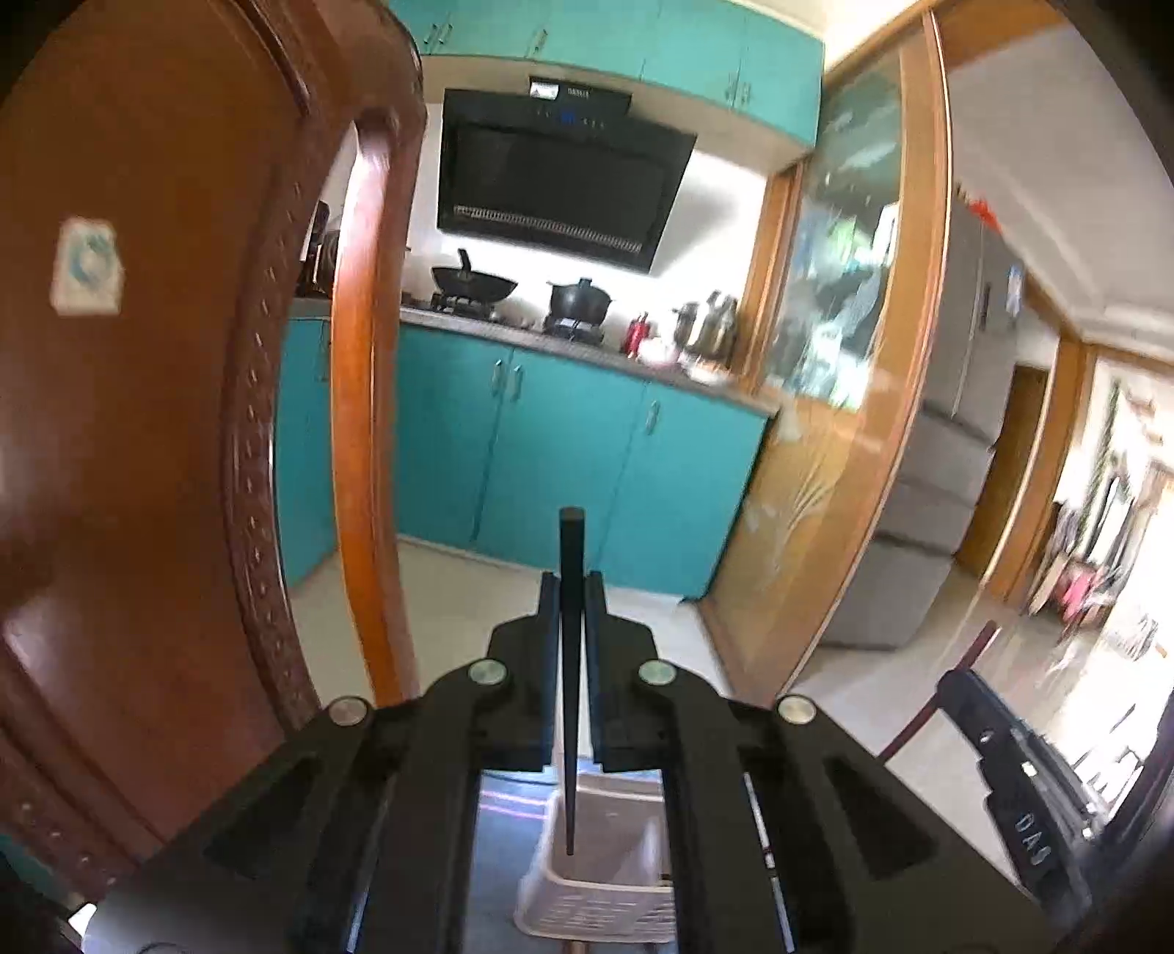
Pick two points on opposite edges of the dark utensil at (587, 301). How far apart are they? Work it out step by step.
Actual size ≈ 20.7 cm
Edges: (550, 302), (610, 301)
Apparent size = sqrt((610 - 550)^2 + (302 - 301)^2) = 60 px
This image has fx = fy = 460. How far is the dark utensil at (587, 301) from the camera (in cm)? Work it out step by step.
Depth = focal length * actual size / apparent size = 460 * 20.7 / 60 = 158.7 cm
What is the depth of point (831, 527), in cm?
93.0
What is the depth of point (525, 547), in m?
1.49
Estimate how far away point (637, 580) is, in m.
1.53
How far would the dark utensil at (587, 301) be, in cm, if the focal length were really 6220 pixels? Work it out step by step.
Depth = focal length * actual size / apparent size = 6220 * 20.7 / 60 = 2145.9 cm
